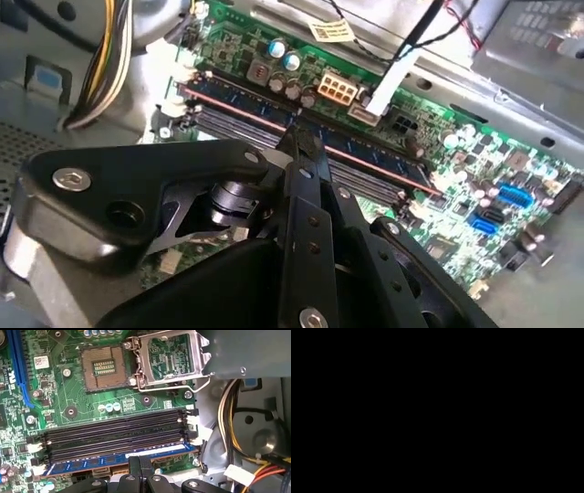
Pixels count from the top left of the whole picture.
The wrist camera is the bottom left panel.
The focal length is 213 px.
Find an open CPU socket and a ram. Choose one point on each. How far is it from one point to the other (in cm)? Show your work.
Open CPU socket: at (104, 369), depth ≈ 20.7 cm
Ram: at (94, 462), depth ≈ 18.6 cm
Offset across the image ≈ 8.4 cm
Depth offset = 20.7 − 18.6 = 2.1 cm
Total distance = √(offset across the image² + depth offset²) = √(8.4² + 2.1²) = 8.7 cm
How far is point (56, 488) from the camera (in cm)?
21.0
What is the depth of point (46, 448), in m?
0.198
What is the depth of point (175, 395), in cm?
20.7
